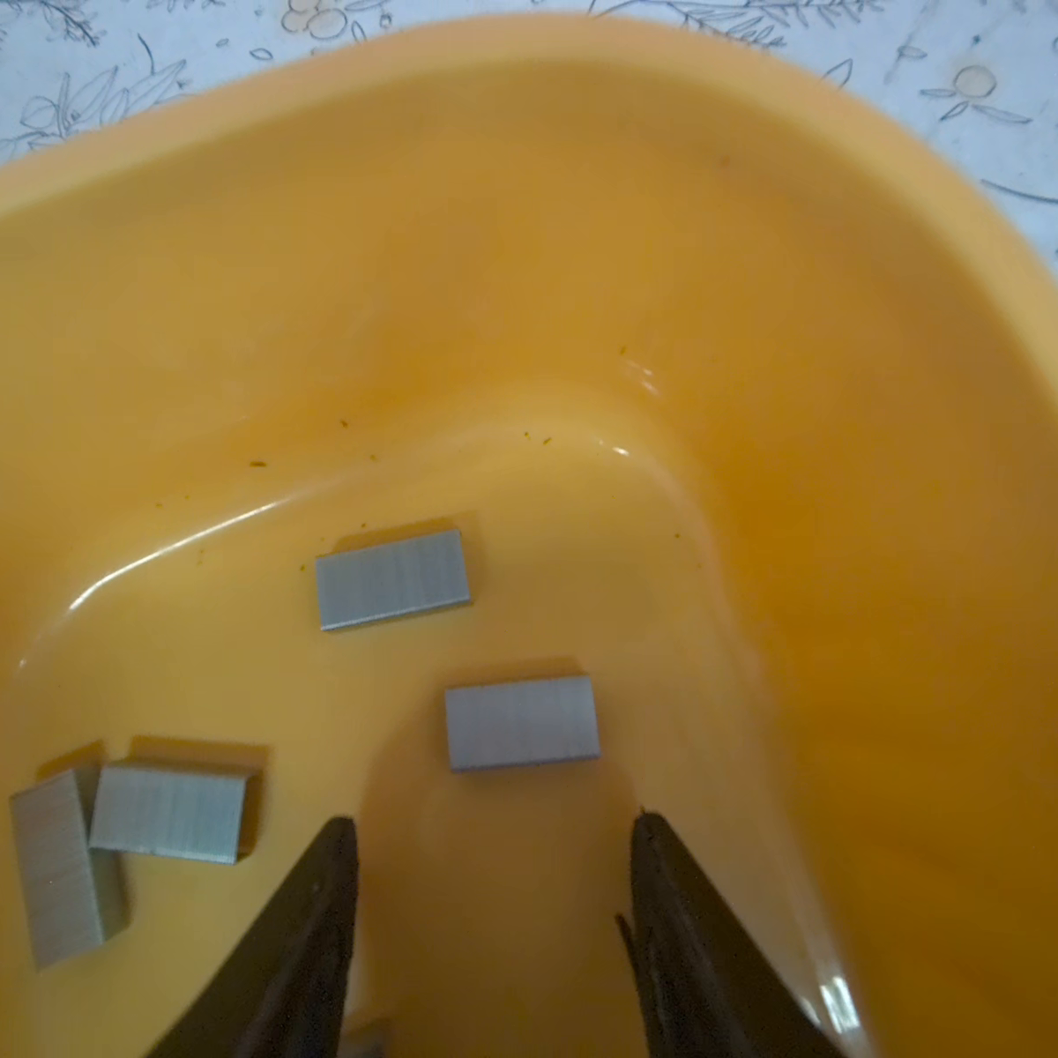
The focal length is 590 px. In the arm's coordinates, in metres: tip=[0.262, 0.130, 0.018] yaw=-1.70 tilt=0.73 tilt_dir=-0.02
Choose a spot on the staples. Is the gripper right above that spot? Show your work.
Staples: pixel (523, 724)
Spot straight below the gripper: (490, 844)
Error right in the picture ≈ 0.007 m
Error up in the picture ≈ 0.019 m
Picture right, in the arm's axes = (cos(yaw), sin(yaw)) = (cos(-1.70), sin(-1.70)) = (-0.129, -0.992)
Picture up, in the arm's axes = (-sin(yaw), cos(yaw)) = (0.992, -0.129)
Move = error right × picture right + error up × picture up = 0.007 × (-0.129, -0.992) + 0.019 × (0.992, -0.129) = (0.018, -0.009) m
Target = tip + move = (0.262, 0.130) + (0.018, -0.009) = (0.280, 0.121) m
Length of the move = √(0.018² + (-0.009)²) = 0.02012 m
Lined up (within 0.02 m)? 0.02012 ≥ 0.02, so no
